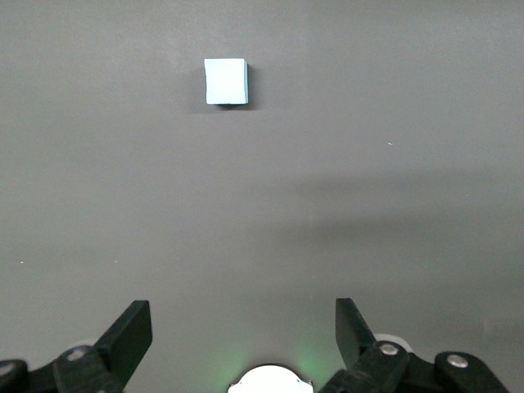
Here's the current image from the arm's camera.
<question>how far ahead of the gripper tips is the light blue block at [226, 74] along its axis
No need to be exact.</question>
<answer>31 centimeters</answer>
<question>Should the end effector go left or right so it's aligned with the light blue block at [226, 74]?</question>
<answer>left</answer>
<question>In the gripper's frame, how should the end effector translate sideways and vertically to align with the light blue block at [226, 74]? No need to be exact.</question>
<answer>left by 5 centimeters, then up by 22 centimeters</answer>
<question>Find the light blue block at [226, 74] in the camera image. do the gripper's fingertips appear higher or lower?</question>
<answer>lower</answer>
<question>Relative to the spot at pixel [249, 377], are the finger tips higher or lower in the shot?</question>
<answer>higher</answer>
